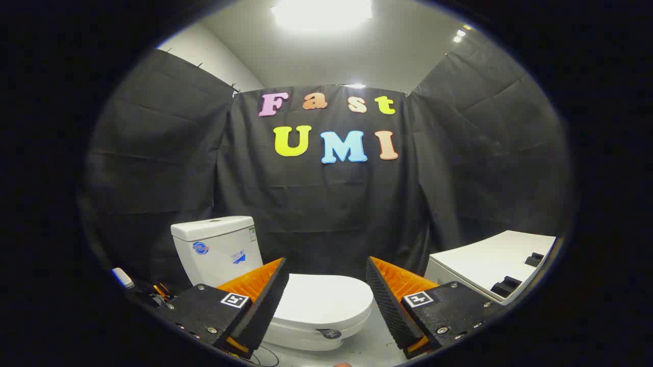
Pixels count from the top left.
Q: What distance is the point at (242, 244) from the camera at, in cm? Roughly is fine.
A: The point at (242, 244) sits about 54 cm away.
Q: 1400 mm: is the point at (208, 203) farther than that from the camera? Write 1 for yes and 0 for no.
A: 0
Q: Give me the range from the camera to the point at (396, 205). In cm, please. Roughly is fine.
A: Roughly 124 cm from the viewpoint.
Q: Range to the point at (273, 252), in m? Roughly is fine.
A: 1.12 m or so.
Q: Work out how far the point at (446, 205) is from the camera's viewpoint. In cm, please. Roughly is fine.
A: The point at (446, 205) sits about 91 cm away.
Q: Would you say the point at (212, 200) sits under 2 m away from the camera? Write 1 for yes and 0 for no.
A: 1
